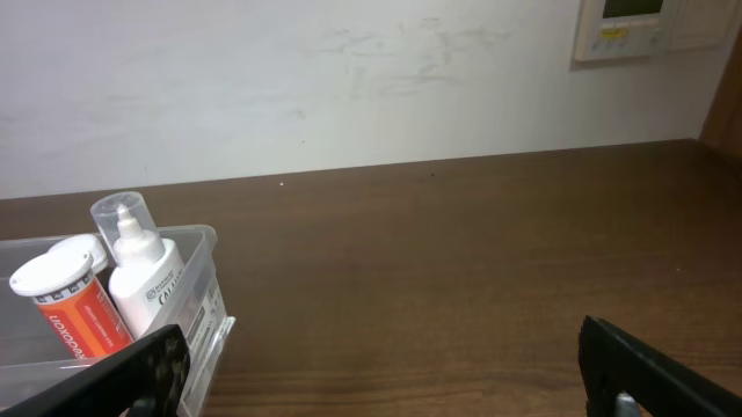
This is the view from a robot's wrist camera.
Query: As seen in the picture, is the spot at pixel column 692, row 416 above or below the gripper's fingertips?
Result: In the picture, the spot at pixel column 692, row 416 is below the gripper's fingertips.
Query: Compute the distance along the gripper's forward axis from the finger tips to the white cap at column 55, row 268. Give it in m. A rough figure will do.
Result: 0.09 metres from the fingertips.
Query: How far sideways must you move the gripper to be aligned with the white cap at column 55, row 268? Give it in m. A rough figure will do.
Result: Around 0.17 metres to the left.
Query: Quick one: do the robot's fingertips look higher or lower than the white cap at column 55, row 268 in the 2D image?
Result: In the 2D image, the robot's fingertips appear lower than the white cap at column 55, row 268.
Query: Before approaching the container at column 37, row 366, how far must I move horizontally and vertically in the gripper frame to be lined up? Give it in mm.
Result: Move the gripper 171 millimetres to the left and 84 millimetres down.
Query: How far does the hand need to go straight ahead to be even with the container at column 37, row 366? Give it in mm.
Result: 68 millimetres or so.
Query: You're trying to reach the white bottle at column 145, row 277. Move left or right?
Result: My answer: left.
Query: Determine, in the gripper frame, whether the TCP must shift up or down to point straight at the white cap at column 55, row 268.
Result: Move the gripper down.
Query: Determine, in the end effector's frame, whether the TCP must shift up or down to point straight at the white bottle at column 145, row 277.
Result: It's down in the gripper's frame.
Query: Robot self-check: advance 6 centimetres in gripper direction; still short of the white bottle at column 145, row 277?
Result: Yes.
